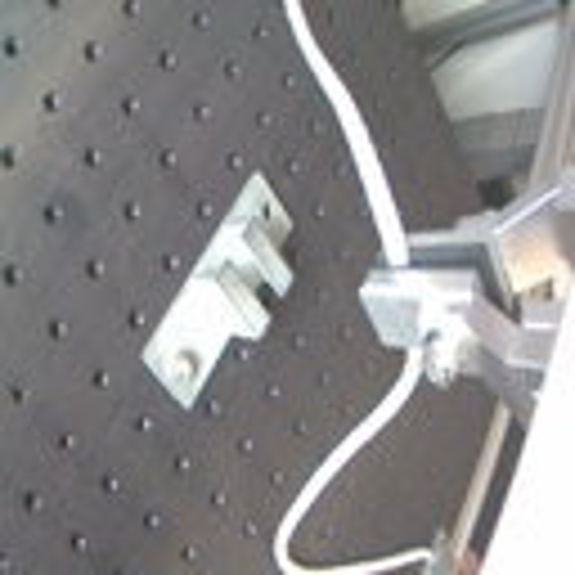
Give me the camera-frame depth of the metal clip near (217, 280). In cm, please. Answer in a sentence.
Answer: The camera sees the metal clip near (217, 280) at a depth of 19.2cm.
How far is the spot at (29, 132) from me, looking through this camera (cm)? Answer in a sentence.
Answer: The estimated depth of the spot at (29, 132) from the camera is 16.9cm.
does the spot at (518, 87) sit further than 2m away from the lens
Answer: No.
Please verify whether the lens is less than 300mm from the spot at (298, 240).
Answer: Yes.
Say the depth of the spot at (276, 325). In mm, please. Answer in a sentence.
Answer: From where the picture was taken, the spot at (276, 325) is about 244mm away.
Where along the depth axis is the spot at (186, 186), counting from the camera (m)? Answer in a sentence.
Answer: The camera sees the spot at (186, 186) at a depth of 0.213m.
